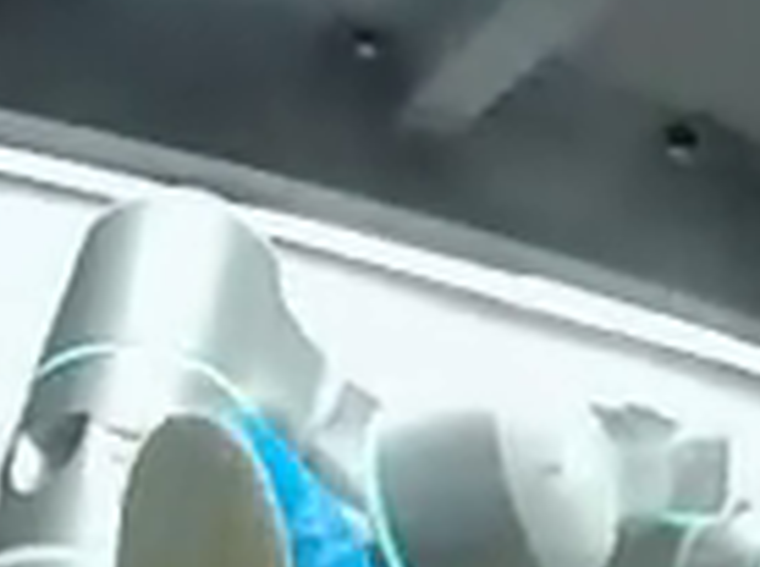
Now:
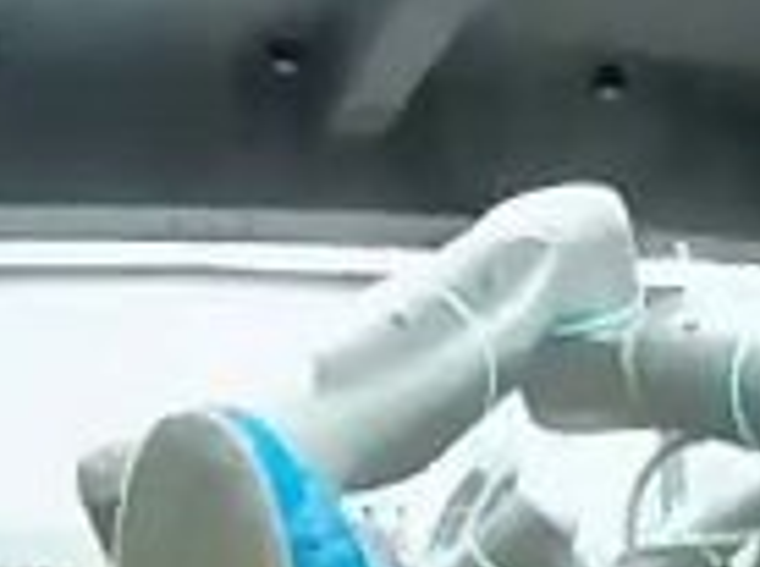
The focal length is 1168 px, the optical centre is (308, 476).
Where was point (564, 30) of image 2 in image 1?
[647, 82]
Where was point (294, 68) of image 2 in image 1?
[376, 56]
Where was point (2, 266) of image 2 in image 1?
[48, 183]
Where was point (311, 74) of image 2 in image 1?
[391, 66]
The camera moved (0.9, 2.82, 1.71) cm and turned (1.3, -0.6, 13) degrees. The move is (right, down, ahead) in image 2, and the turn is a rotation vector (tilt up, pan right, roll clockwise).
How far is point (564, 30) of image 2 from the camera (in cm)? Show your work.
Same point in image 1: (647, 82)
Lens distortion: too large to triangulate
Depth ≈ 445.5 cm
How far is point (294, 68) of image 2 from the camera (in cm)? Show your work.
Same point in image 1: (376, 56)
Lens distortion: too large to triangulate
Depth ≈ 468.5 cm
